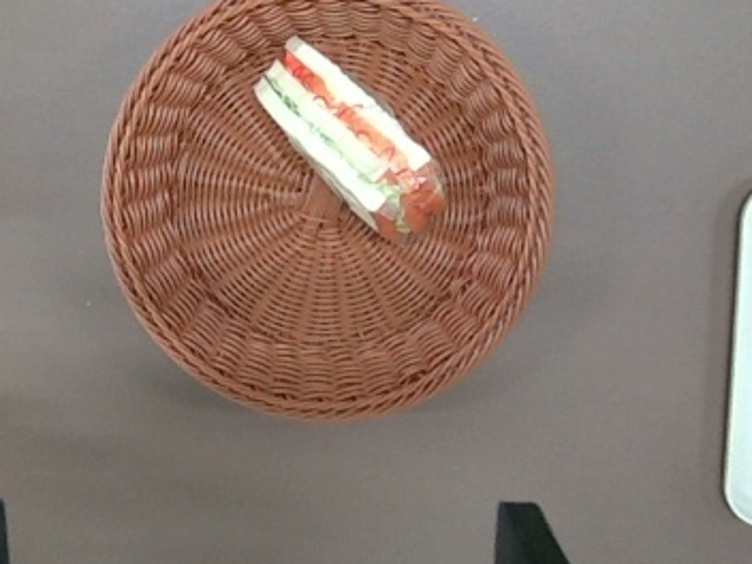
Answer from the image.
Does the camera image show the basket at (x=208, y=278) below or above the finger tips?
above
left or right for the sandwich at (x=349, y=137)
right
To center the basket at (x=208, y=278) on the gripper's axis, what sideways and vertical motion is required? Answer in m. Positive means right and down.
(-0.065, 0.041)
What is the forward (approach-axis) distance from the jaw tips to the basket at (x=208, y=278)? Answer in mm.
429
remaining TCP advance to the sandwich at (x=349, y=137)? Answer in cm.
33.1
